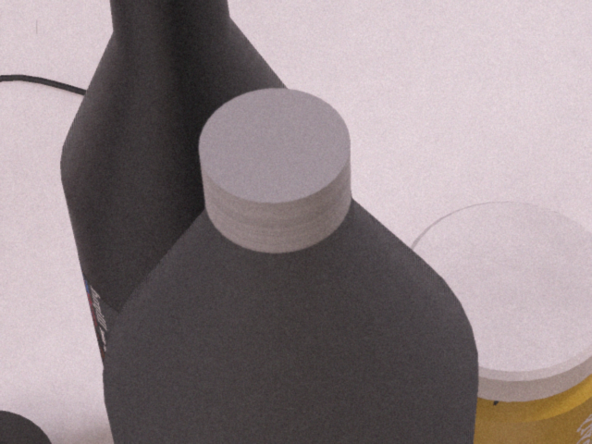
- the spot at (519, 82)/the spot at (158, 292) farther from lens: the spot at (519, 82)
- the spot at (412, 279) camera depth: 37.5 cm
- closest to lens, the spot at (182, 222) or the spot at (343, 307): the spot at (343, 307)
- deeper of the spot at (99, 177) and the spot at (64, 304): the spot at (64, 304)
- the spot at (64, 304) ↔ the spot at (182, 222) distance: 23.8 cm
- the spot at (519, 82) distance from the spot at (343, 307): 43.0 cm
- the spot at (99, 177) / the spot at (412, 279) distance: 13.1 cm
